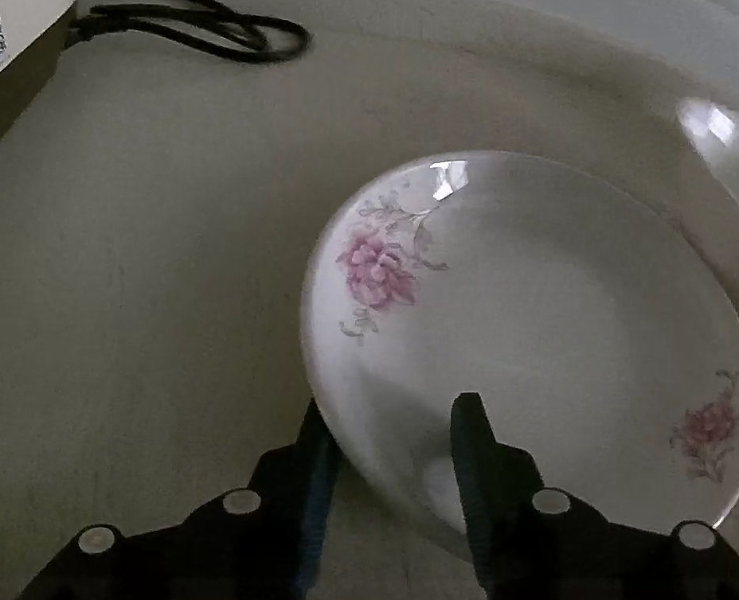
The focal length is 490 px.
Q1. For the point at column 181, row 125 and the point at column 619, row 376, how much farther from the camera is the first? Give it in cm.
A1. 6.0

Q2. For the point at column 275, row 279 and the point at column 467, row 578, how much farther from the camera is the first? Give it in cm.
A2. 5.0

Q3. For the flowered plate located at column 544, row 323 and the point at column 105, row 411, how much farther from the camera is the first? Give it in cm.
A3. 3.1

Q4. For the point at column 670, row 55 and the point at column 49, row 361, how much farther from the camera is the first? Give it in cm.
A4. 13.5

